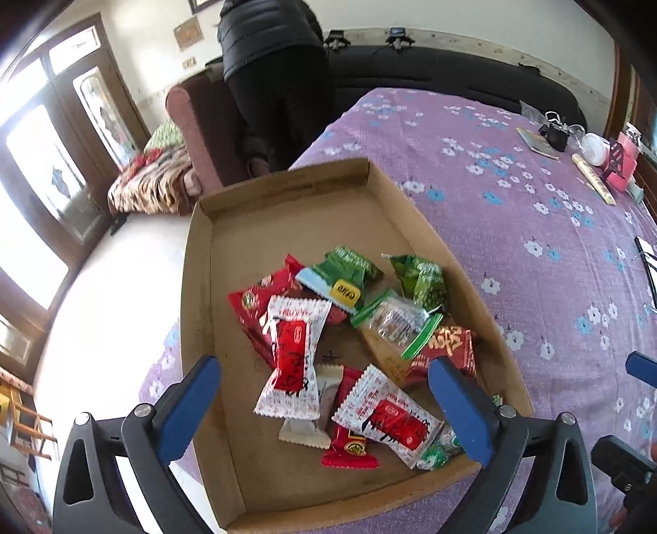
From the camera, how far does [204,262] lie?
224 millimetres

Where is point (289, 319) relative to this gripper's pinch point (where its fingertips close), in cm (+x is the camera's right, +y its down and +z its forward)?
(-2.1, -1.3, 1.5)

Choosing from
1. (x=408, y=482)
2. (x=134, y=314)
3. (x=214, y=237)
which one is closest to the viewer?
(x=408, y=482)

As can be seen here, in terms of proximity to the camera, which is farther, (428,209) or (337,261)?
(428,209)

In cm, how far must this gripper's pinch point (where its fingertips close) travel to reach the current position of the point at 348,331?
5.5

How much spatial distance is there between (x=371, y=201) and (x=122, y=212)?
2589mm

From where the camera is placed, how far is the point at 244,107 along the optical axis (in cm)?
71.9

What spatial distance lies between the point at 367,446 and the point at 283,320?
0.325 feet

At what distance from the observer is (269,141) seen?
35.89 inches

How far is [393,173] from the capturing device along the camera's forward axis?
0.986 ft

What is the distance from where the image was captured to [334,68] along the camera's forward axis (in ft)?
3.519

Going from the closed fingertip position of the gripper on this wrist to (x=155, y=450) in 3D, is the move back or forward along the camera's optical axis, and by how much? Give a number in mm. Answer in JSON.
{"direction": "back", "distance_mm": 84}

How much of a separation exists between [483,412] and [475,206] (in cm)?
26.6

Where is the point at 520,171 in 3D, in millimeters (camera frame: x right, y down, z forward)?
(310, -177, 281)

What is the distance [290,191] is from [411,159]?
181 millimetres

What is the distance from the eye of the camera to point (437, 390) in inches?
3.63

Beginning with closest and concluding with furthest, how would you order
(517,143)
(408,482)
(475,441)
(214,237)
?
(475,441), (408,482), (214,237), (517,143)

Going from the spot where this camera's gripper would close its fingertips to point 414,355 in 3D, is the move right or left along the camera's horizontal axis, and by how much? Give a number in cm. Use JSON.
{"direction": "right", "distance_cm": 5.3}

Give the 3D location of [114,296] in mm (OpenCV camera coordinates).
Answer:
(-1519, 98, 1350)

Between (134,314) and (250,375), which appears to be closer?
(250,375)

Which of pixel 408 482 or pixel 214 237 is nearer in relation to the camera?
pixel 408 482

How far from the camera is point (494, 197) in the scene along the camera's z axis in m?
0.258

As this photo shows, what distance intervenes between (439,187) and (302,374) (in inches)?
10.68

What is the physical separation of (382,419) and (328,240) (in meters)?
0.168

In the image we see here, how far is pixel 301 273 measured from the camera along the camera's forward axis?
0.584ft

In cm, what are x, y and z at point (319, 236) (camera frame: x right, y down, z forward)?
(-0.5, -4.6, 24.4)

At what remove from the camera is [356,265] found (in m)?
0.175
